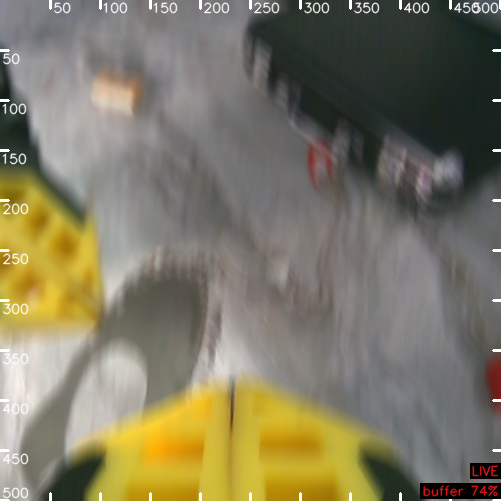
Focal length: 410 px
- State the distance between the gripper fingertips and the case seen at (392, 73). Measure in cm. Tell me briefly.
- That's about 39 centimetres.
